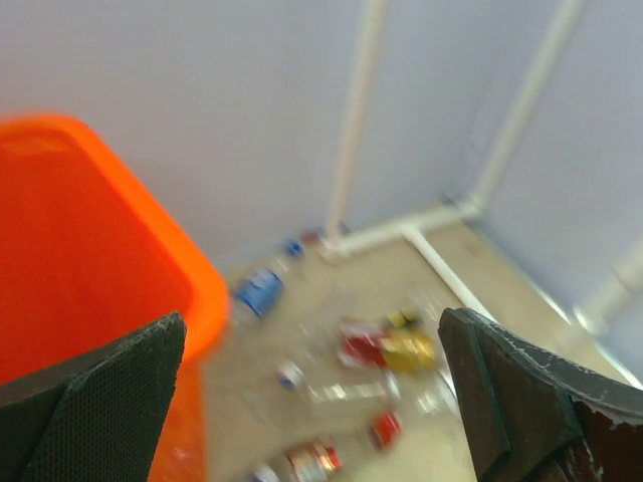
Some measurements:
From the camera, how far is point (619, 143) (centimeters)? Return JSON.
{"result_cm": 67.5}
From the camera, how far is point (534, 445) (centimeters)? Return JSON.
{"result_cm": 8.2}
From the camera, how far is point (352, 211) (centimeters)? Return JSON.
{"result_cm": 90.1}
From the camera, how far is point (586, 325) (centimeters)? Return JSON.
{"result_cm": 55.8}
